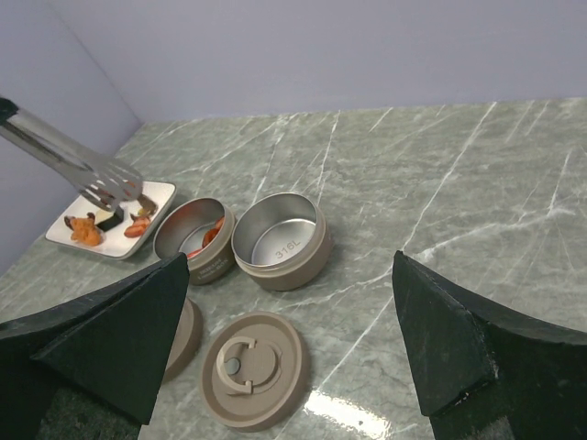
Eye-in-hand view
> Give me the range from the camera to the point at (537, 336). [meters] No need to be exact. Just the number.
0.07
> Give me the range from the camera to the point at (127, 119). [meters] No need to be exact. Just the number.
0.90
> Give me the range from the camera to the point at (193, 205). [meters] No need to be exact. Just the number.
0.51
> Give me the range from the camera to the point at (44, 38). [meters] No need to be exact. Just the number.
0.73
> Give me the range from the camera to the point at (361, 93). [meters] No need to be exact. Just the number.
0.59
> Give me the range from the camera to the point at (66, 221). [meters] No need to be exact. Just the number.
0.66
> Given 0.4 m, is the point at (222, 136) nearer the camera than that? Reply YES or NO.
NO
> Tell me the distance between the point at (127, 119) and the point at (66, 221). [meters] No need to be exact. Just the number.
0.35
